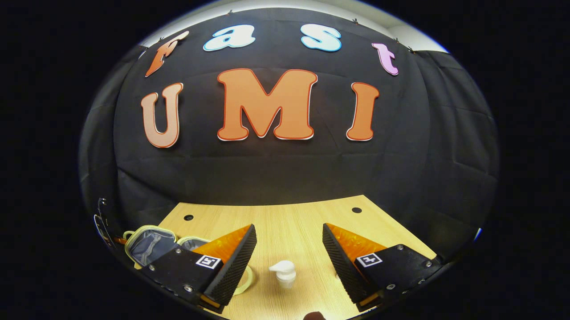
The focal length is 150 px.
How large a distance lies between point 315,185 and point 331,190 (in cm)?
10.3

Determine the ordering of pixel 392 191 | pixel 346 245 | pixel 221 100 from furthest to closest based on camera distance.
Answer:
pixel 392 191 > pixel 221 100 > pixel 346 245

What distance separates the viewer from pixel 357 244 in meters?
0.091

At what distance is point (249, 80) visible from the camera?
398 millimetres

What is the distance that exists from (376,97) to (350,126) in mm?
225

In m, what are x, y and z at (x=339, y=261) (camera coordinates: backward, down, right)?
(-0.082, 0.087, 0.043)

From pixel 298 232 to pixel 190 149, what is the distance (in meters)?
0.570

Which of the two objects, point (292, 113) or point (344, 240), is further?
point (292, 113)

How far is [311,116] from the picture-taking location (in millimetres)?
491

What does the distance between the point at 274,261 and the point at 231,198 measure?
38.2 centimetres

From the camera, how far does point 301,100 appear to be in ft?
1.498

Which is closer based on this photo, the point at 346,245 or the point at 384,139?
the point at 346,245

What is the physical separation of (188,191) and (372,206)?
94.7 cm

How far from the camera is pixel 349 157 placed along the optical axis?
59.8 cm

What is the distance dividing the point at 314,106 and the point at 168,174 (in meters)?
0.724

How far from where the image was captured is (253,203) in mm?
647

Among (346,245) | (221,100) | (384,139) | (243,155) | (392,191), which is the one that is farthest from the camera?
(392,191)

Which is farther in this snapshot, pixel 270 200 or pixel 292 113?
pixel 270 200

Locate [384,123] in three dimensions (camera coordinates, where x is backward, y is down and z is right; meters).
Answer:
(-0.546, -0.226, 0.482)

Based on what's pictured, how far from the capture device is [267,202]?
2.145 ft

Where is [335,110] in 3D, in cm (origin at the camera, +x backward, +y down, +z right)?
(-49.1, -23.7, 19.0)

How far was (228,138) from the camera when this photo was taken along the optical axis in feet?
1.584

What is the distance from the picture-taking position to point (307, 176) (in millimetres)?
613
